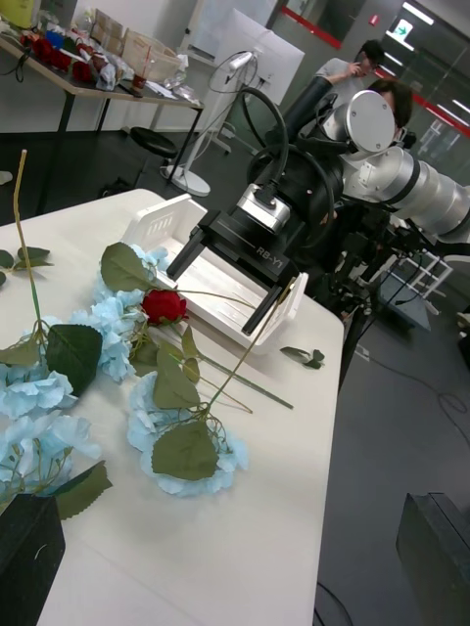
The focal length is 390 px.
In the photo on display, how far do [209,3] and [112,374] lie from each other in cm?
380.5

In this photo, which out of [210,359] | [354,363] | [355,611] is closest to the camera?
[210,359]

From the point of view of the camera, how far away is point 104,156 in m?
3.131

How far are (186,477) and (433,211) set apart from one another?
476 millimetres

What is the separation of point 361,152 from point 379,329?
313.4 cm

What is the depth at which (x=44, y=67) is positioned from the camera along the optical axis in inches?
65.38

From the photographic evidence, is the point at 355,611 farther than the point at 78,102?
No

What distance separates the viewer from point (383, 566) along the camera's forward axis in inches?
60.19

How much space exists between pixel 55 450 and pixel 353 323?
1027 millimetres

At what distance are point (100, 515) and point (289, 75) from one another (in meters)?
3.574

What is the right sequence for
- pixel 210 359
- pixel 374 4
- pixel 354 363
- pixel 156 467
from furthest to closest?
pixel 374 4, pixel 354 363, pixel 210 359, pixel 156 467

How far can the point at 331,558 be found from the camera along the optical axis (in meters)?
1.447

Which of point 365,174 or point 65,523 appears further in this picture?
point 365,174

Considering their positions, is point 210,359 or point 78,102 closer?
point 210,359

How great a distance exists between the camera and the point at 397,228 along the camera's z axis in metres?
1.071

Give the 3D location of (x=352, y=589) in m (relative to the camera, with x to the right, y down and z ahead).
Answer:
(0.442, 1.019, 1.397)

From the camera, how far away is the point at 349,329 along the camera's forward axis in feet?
4.063

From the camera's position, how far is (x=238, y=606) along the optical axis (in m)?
0.423

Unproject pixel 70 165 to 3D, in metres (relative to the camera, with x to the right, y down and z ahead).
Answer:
(-1.159, -1.059, 2.732)

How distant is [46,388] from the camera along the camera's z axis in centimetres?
44.2

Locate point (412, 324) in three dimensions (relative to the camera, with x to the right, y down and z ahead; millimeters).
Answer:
(1621, 100, 3450)

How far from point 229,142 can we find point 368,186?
5.878 metres

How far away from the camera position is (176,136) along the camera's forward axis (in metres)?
4.377
